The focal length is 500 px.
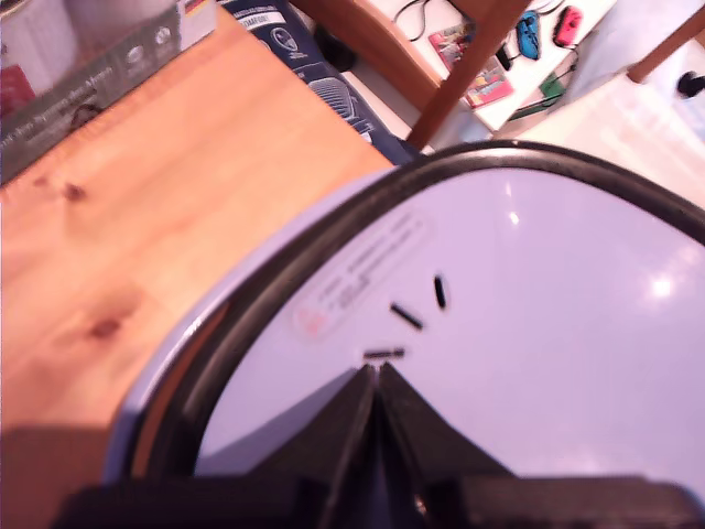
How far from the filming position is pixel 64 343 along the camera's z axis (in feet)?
1.069

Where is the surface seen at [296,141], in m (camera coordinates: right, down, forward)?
(-0.051, -0.103, 0.423)

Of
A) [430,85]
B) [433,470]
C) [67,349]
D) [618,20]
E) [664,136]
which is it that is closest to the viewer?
[433,470]

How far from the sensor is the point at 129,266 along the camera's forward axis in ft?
1.160

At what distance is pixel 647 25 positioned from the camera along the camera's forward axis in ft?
4.368

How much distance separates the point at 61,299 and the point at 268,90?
23.3cm

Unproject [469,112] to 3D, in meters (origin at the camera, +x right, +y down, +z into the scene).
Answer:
(0.207, -0.275, 0.916)

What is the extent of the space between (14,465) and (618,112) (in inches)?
40.25

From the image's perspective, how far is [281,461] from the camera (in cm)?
8.4

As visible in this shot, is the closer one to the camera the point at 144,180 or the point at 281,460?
the point at 281,460

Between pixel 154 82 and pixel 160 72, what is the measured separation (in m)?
0.011

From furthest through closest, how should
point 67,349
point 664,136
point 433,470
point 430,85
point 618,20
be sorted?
1. point 618,20
2. point 664,136
3. point 430,85
4. point 67,349
5. point 433,470

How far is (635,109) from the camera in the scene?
3.120 ft

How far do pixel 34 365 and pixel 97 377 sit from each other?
38mm

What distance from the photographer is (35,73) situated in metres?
0.317

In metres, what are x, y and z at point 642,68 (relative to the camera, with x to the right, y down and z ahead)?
(0.545, -0.370, 0.954)

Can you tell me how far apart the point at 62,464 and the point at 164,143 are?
0.770 feet

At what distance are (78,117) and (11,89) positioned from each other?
2.38 inches

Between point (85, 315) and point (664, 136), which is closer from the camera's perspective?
point (85, 315)

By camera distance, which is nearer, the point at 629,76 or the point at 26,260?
the point at 26,260

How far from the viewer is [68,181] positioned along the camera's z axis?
0.362 meters

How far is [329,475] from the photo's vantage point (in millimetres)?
79

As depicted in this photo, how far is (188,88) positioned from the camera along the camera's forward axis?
41.2cm
